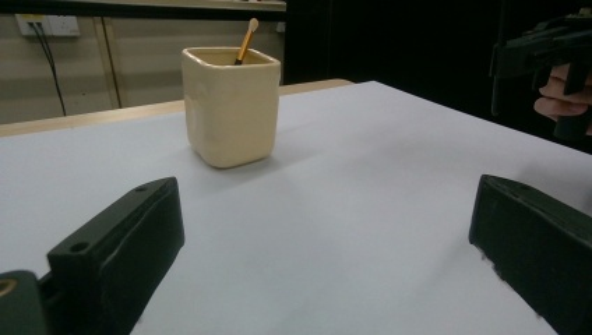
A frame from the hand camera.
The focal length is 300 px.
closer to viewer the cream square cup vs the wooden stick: The cream square cup.
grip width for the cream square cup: 0.094 m.
